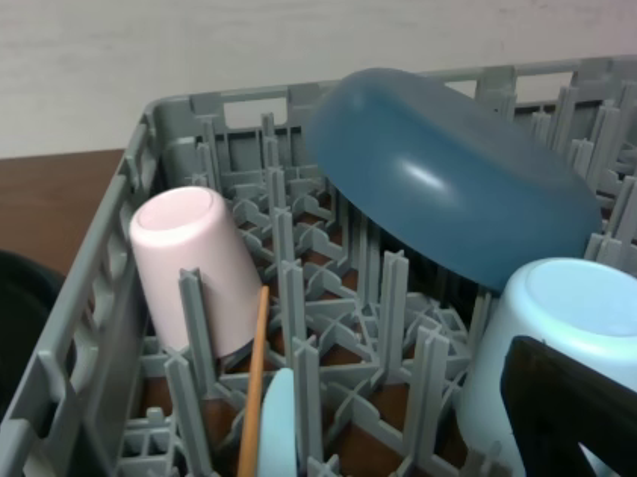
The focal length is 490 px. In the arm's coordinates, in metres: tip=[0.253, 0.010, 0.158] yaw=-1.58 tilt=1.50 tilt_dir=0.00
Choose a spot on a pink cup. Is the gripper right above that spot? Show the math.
Pink cup: pixel (185, 236)
Where the gripper would land: below the picture
Error right in the picture ≈ -0.043 m
Error up in the picture ≈ 0.152 m
Picture right, in the arm's axes = (cos(yaw), sin(yaw)) = (cos(-1.58), sin(-1.58)) = (-0.009, -1.000)
Picture up, in the arm's axes = (-sin(yaw), cos(yaw)) = (1.000, -0.009)
Move = error right * picture right + error up * picture up = -0.043 * (-0.009, -1.000) + 0.152 * (1.000, -0.009) = (0.152, 0.042) m
Target = tip + move = (0.253, 0.010) + (0.152, 0.042) = (0.405, 0.052) m
Length of the move = sqrt(0.152^2 + 0.042^2) = 0.158 m
Lined up (within 0.02 m)? 0.158 >= 0.02, so no
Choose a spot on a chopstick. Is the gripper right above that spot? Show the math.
Chopstick: pixel (254, 380)
Where the gripper would land: below the picture
Error right in the picture ≈ -0.013 m
Error up in the picture ≈ 0.110 m
Picture right, in the arm's axes = (cos(yaw), sin(yaw)) = (cos(-1.58), sin(-1.58)) = (-0.009, -1.000)
Picture up, in the arm's axes = (-sin(yaw), cos(yaw)) = (1.000, -0.009)
Move = error right * picture right + error up * picture up = -0.013 * (-0.009, -1.000) + 0.110 * (1.000, -0.009) = (0.110, 0.012) m
Target = tip + move = (0.253, 0.010) + (0.110, 0.012) = (0.363, 0.022) m
Length of the move = sqrt(0.110^2 + 0.012^2) = 0.111 m
Lined up (within 0.02 m)? 0.111 >= 0.02, so no
